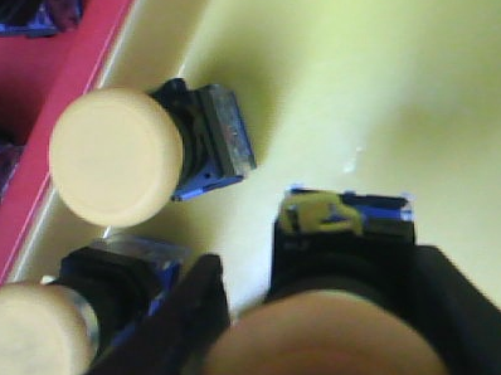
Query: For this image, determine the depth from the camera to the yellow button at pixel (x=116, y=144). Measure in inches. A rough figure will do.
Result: 6 in
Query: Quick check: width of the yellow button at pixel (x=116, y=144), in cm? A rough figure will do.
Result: 4 cm
